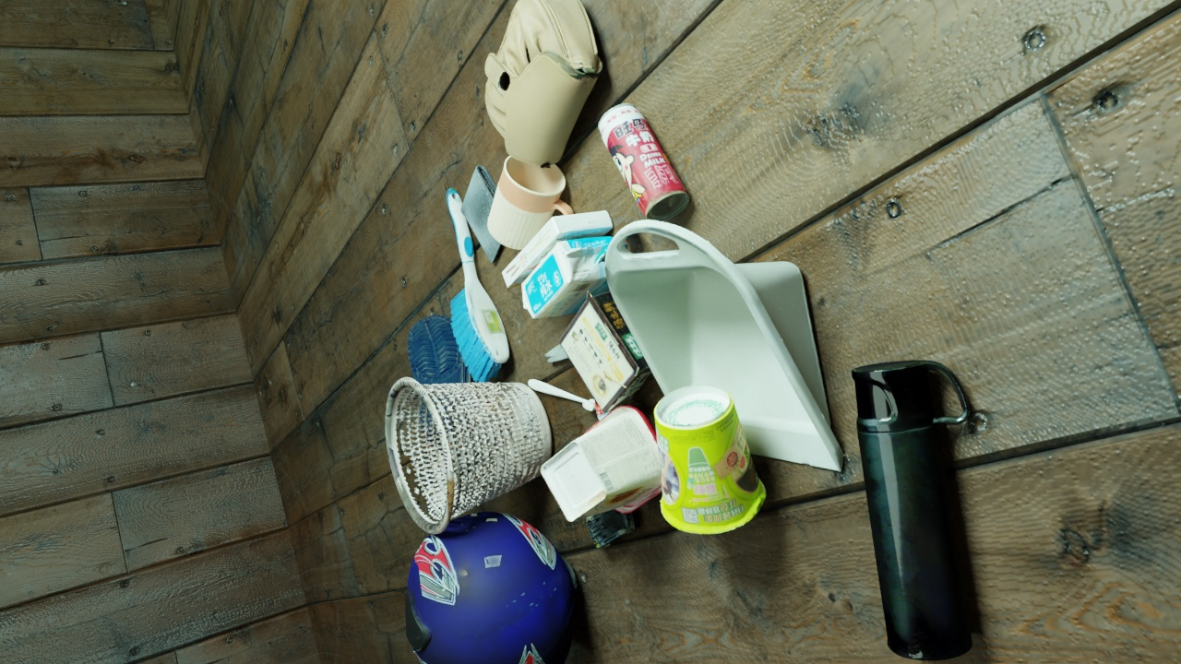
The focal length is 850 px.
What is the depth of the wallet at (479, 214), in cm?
130.0
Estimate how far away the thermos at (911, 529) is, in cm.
71.1
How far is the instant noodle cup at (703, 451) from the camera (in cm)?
86.8
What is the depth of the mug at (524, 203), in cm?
113.7
